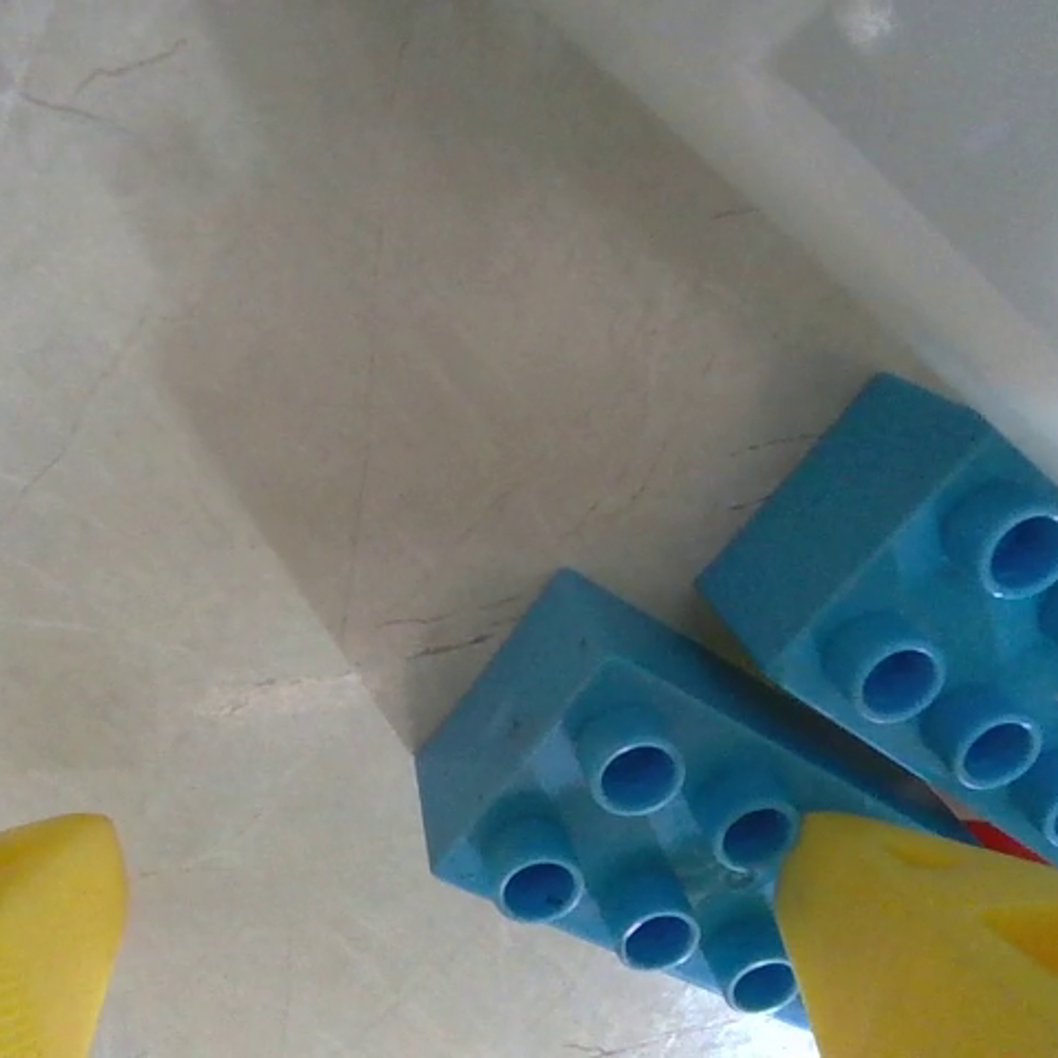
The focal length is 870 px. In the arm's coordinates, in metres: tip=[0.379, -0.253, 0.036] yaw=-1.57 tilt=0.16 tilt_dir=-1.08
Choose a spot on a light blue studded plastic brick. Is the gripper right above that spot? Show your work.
Light blue studded plastic brick: at (920, 585)
Spot straight below the gripper: (451, 859)
Gap right in the picture ~ 0.044 m
Gap up in the picture ~ 0.032 m
Picture right, in the arm's axes = (cos(yaw), sin(yaw)) = (cos(-1.57), sin(-1.57)) = (0.001, -1.000)
Picture up, in the arm's axes = (-sin(yaw), cos(yaw)) = (1.000, 0.001)
Move = gap right * picture right + gap up * picture up = 0.044 * (0.001, -1.000) + 0.032 * (1.000, 0.001) = (0.032, -0.044) m
Target = tip + move = (0.379, -0.253) + (0.032, -0.044) = (0.411, -0.297) m
Distance to move = sqrt(0.032**2 + (-0.044)**2) = 0.054 m
Lined up (within 0.02 m)? 0.054 >= 0.02, so no
